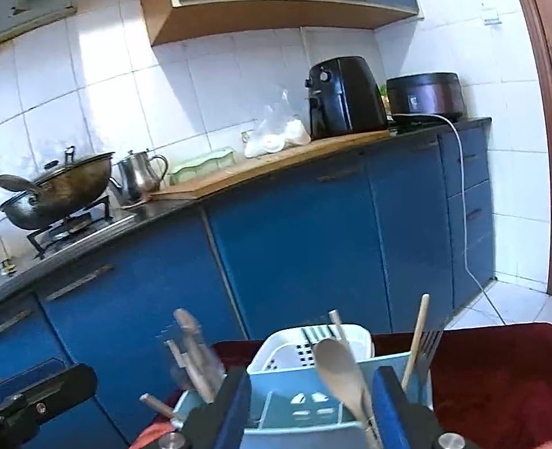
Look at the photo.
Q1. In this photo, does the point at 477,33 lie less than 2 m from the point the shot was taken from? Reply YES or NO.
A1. YES.

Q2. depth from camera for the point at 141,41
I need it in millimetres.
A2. 1052

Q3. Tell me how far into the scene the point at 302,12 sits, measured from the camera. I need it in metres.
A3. 1.158

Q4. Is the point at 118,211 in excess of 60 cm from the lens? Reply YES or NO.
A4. YES.

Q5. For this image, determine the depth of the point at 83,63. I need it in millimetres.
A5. 962

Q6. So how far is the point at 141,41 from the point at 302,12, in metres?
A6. 0.583

